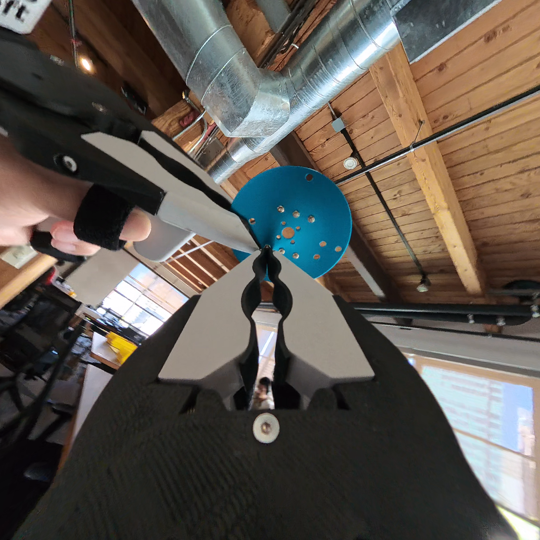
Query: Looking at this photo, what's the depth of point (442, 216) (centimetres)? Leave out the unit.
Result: 205
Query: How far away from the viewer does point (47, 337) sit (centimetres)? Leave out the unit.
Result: 198
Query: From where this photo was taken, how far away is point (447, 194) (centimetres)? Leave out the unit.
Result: 198
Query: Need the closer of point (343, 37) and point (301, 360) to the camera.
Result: point (301, 360)
